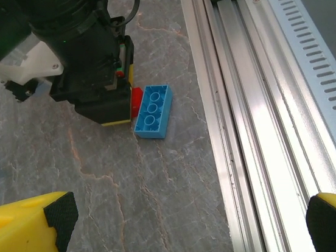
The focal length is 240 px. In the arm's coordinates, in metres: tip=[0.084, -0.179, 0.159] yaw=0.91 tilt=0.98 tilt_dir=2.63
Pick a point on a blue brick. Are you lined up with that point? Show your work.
Blue brick: pixel (153, 111)
Going straight down, the gripper lands at: (231, 229)
Offset right in the image ~ -0.080 m
Offset up in the image ~ 0.133 m
Image right, in the arm's axes = (cos(yaw), sin(yaw)) = (cos(0.91), sin(0.91)) = (0.614, 0.790)
Image up, in the arm's axes = (-sin(yaw), cos(yaw)) = (-0.790, 0.614)
Move = offset right * image right + offset up * image up = -0.080 * (0.614, 0.790) + 0.133 * (-0.790, 0.614) = (-0.154, 0.018) m
Target = tip + move = (0.084, -0.179) + (-0.154, 0.018) = (-0.070, -0.161) m
Distance to move = sqrt((-0.154)**2 + 0.018**2) = 0.155 m
Lined up (within 0.02 m)? 0.155 >= 0.02, so no
